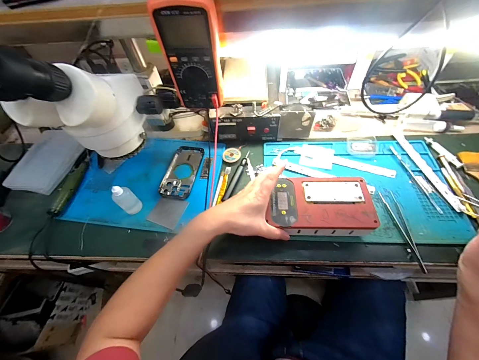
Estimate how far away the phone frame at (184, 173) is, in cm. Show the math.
Edges: (190, 146), (171, 197)
Real span ≈ 12.9 cm
Span in pixels = √((190 − 171)² + (197 − 146)²) = 54 px
Focal length ≈ 210 px
Distance = focal length × real span ÷ span in pixels = 210 × 12.9 ÷ 54 = 50.2 cm
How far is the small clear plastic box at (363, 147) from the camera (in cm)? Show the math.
Edges: (346, 147), (376, 145)
Real span ≈ 7.0 cm
Span in pixels = √((376 − 346)² + (147 − 145)²) = 30 px
Distance = focal length × real span ÷ span in pixels = 210 × 7.0 ÷ 30 = 49.0 cm
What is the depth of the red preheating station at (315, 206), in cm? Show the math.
Edges: (266, 213), (377, 213)
Real span ≈ 20.6 cm
Span in pixels = 377 − 266 = 111 px
Distance = focal length × real span ÷ span in pixels = 210 × 20.6 ÷ 111 = 39.0 cm
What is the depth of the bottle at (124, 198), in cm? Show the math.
Edges: (112, 186), (138, 212)
Real span ≈ 7.5 cm
Span in pixels = √((138 − 112)² + (212 − 186)²) = 37 px
Distance = focal length × real span ÷ span in pixels = 210 × 7.5 ÷ 37 = 42.6 cm
